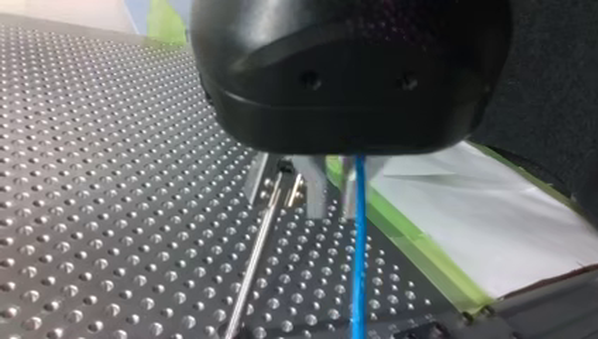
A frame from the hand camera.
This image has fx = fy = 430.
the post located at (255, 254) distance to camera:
23 cm
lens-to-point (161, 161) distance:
41 cm
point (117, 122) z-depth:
46 cm
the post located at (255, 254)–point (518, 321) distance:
27 cm
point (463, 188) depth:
60 cm
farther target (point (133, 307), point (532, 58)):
point (532, 58)
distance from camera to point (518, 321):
37 cm
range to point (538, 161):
79 cm
